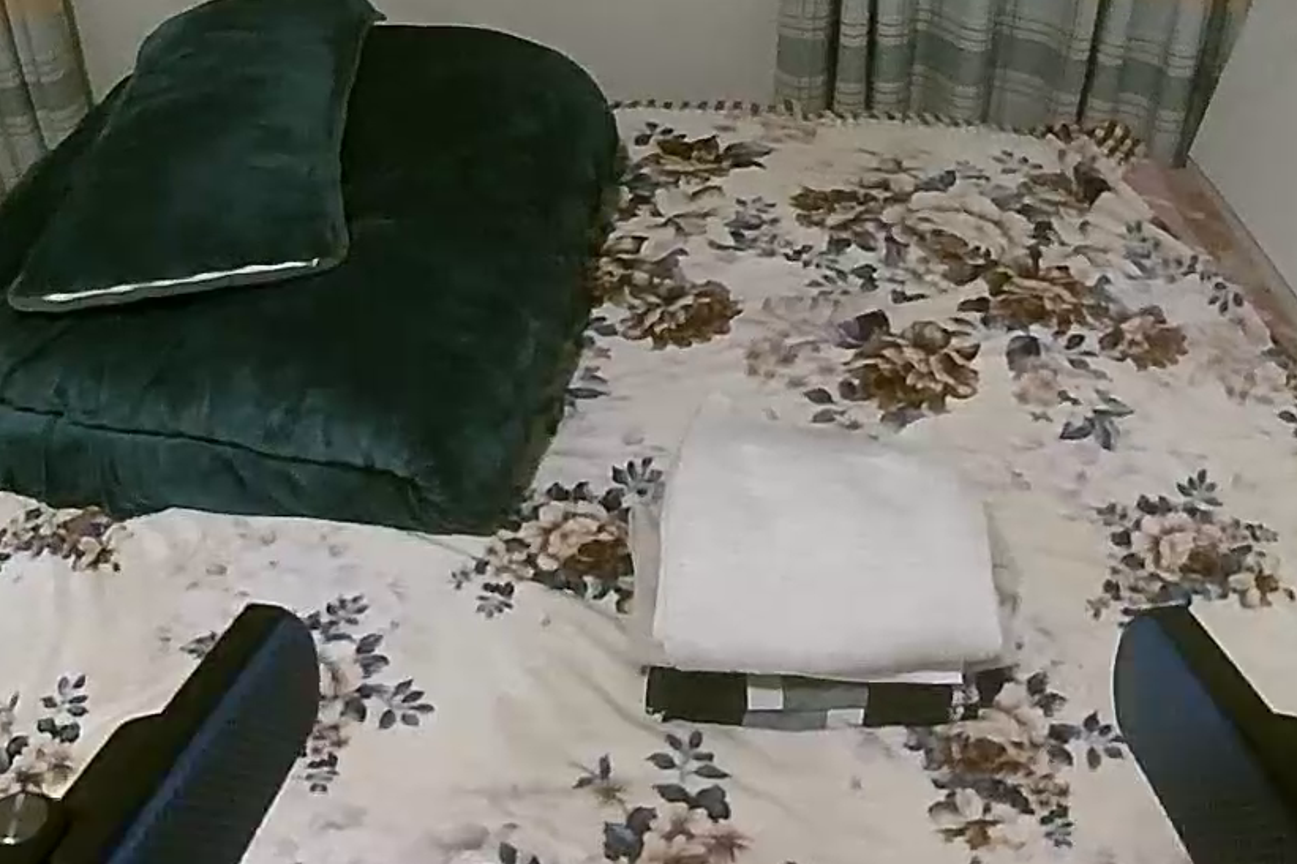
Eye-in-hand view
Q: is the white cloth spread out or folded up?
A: it's folded up into a neat, flat stack.
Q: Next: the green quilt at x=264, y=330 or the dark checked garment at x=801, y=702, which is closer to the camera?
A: The dark checked garment, I think.
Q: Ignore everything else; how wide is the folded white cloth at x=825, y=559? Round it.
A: That'd be about 10 inches.
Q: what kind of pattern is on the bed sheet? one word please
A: floral
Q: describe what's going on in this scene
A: a bed is covered with a cream sheet printed with brown flowers and dark leaves. a thick dark green quilt with a matching pillow on top sits on the left, and a small pile of white and checked fabric lies nearer the front. curtains hang at the back, and two dark gripper fingers reach in from the bottom corners.
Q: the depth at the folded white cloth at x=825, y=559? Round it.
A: It's 28 inches away.
